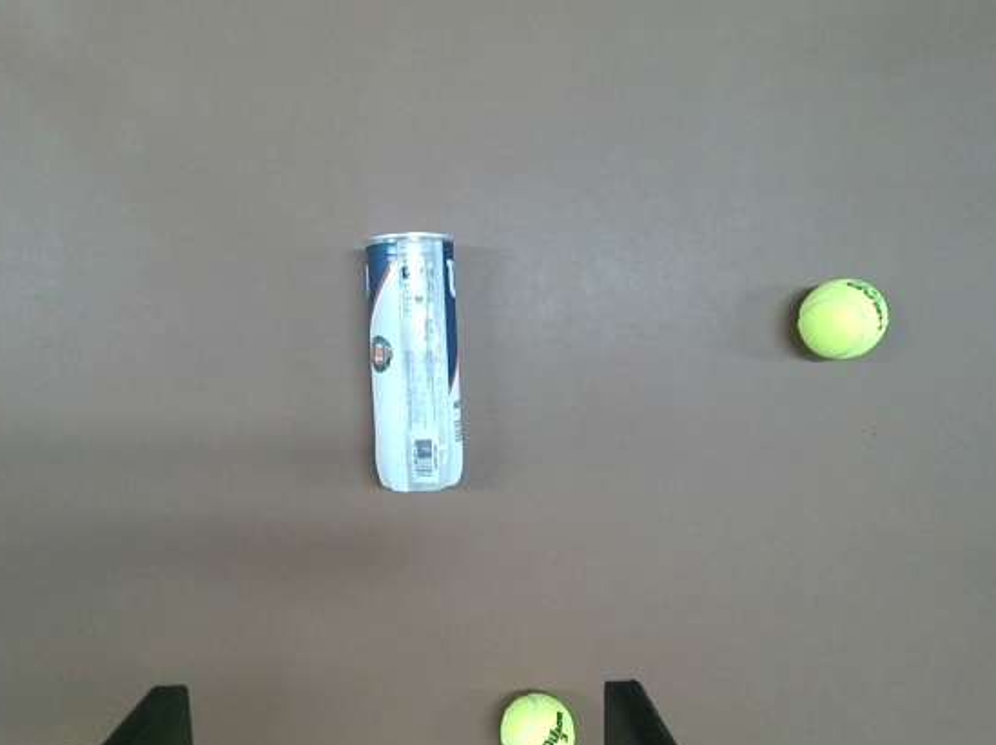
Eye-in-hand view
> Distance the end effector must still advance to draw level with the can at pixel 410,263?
Around 41.4 cm to go.
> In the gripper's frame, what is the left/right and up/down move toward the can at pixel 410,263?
Move 1.2 cm left and 15.1 cm up.
